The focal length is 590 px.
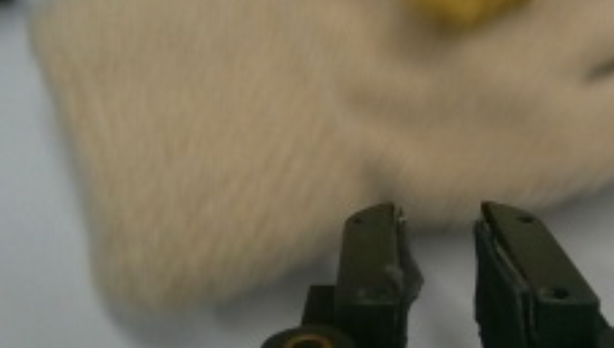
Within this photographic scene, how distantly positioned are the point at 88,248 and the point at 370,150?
0.066 metres

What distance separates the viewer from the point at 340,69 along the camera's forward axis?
0.490 ft

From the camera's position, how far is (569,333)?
69mm

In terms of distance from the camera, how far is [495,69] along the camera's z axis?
0.445ft

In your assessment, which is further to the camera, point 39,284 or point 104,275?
point 39,284

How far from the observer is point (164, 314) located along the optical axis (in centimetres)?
11.8

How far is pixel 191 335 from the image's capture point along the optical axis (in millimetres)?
116

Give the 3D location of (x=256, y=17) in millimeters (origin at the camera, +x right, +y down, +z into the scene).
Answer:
(-13, -42, 168)

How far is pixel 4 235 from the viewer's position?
0.512ft

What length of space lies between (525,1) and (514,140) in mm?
43

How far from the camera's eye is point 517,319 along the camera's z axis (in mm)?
74

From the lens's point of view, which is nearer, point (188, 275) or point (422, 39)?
point (188, 275)

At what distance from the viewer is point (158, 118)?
147mm

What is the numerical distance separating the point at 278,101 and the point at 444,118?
3.9cm

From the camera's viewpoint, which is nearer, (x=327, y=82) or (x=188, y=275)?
(x=188, y=275)

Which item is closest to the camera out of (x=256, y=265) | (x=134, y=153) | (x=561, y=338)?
(x=561, y=338)

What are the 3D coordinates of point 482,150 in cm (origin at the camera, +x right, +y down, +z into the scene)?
(3.8, -0.5, 12.3)

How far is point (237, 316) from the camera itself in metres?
0.114

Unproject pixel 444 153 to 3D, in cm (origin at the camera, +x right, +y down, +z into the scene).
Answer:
(3.0, -0.4, 12.5)

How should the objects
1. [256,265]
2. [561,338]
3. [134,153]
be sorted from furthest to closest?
[134,153] → [256,265] → [561,338]

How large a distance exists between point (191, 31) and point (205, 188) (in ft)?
0.195

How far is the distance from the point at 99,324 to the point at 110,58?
70 mm

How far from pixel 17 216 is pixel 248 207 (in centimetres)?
7.0
